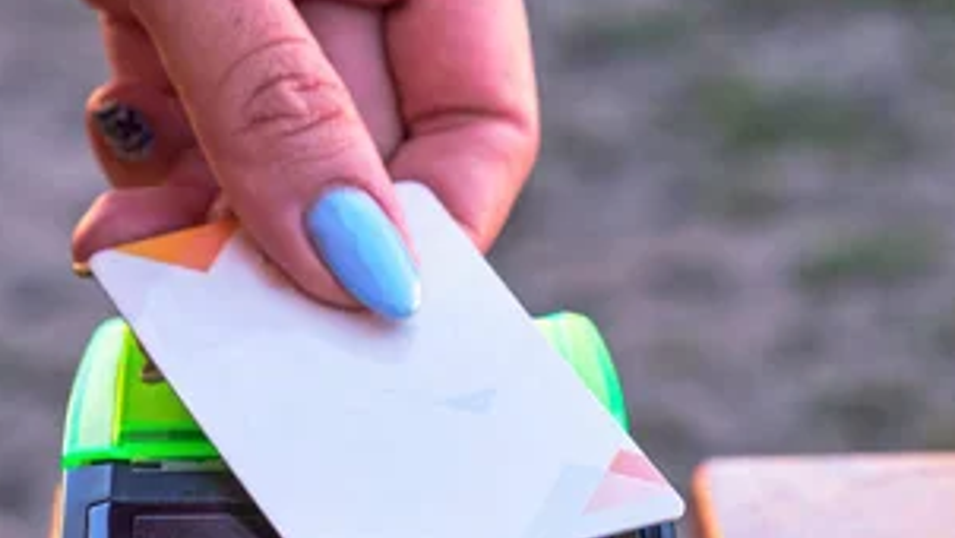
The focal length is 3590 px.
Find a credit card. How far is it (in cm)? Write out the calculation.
Position in the image: (384, 412)
Edge pixels: (93, 273), (681, 514)
Apparent span = sqrt((681 - 93)^2 + (514 - 273)^2) = 635 px
Physical span ≈ 9.3 cm
Depth = focal length * physical span / apparent span = 3590 * 9.3 / 635 = 52.6 cm
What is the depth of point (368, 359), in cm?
54.1
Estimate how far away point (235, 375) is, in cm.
53.1
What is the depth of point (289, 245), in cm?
55.2
